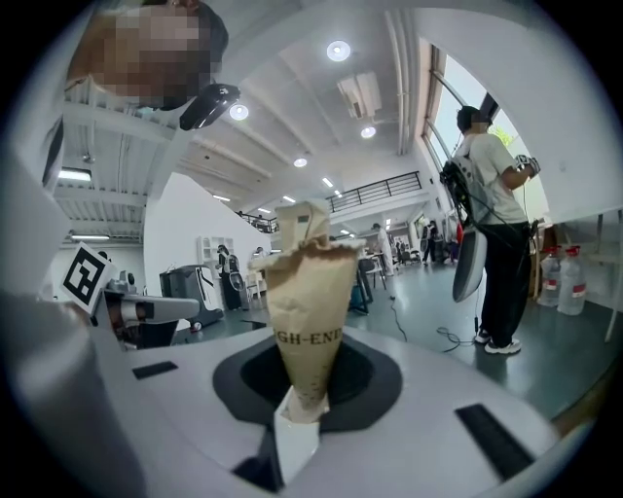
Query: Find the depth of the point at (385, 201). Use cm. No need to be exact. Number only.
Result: 545
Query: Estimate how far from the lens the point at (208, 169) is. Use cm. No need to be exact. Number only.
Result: 566
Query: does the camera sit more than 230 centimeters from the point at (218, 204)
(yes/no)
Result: yes
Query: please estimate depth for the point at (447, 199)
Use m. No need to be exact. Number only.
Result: 3.64
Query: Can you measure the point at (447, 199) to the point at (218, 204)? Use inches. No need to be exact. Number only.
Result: 285
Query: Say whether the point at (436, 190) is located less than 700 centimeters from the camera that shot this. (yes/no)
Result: yes
